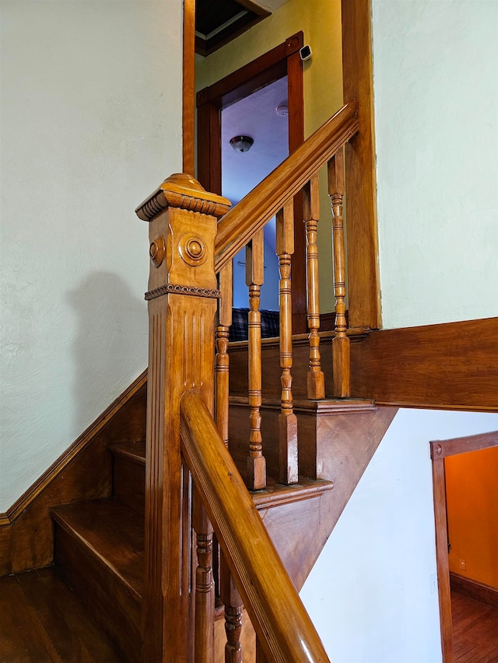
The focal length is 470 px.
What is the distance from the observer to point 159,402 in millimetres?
960

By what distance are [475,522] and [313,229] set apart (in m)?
4.20

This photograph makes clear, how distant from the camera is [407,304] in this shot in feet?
4.51

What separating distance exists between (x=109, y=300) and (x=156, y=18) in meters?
1.33

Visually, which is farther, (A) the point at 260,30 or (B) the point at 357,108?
(A) the point at 260,30

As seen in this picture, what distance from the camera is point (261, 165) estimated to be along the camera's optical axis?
18.2ft

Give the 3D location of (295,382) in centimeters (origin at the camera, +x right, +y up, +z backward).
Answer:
(15, -17, -155)

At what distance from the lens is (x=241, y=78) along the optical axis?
321 cm

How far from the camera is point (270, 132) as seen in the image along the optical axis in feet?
15.1

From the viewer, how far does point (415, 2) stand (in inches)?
54.7

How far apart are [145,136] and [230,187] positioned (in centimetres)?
441

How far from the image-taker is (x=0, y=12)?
167 centimetres

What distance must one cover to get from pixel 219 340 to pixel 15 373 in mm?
925

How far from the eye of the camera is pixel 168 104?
2146 mm

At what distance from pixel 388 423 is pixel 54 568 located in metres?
1.19

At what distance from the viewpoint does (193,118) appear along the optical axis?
2.23 meters

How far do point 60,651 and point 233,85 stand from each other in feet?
10.9

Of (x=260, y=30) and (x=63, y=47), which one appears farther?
(x=260, y=30)

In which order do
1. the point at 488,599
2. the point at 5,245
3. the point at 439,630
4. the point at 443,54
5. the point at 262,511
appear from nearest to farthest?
1. the point at 262,511
2. the point at 443,54
3. the point at 5,245
4. the point at 439,630
5. the point at 488,599

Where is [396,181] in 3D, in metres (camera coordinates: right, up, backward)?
(0.45, 0.46, -1.42)

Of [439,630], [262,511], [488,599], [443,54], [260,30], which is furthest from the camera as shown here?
[488,599]

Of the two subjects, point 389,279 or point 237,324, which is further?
point 237,324

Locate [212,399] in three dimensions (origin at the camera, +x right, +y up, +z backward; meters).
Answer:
(-0.08, -0.15, -1.00)
